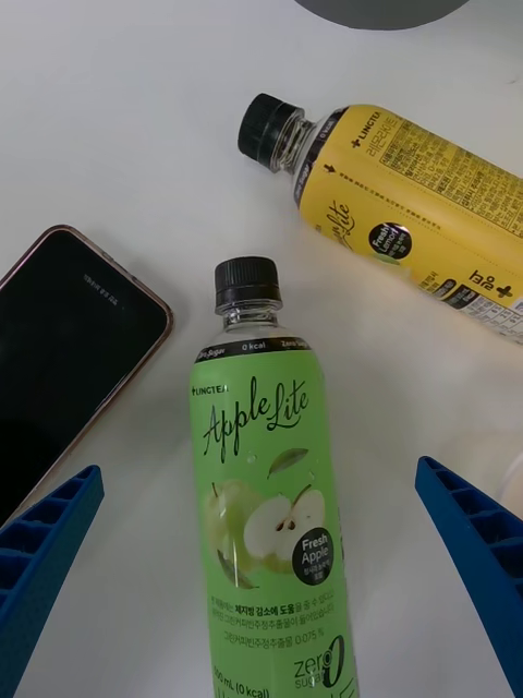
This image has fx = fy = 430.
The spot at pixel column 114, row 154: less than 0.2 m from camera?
Nope
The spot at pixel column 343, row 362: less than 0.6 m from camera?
Yep
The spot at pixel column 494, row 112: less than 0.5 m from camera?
Yep
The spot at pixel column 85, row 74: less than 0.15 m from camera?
Nope
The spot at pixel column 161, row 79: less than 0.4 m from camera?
Yep
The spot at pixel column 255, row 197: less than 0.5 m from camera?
Yep
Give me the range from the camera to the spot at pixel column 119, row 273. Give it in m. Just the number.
0.204
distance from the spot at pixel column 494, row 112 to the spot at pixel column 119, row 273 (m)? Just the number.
0.232
